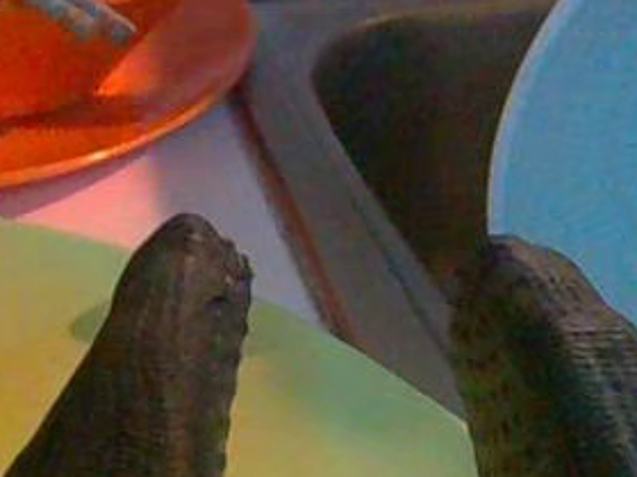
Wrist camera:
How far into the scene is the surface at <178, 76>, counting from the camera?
Approximately 32.7cm.
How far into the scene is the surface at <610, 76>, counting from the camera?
Approximately 22.3cm.
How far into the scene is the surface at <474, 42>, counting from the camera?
Approximately 45.4cm.
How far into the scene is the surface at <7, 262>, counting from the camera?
Approximately 21.5cm.
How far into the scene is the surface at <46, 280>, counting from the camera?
Approximately 21.2cm.
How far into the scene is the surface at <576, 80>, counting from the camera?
Approximately 21.5cm.
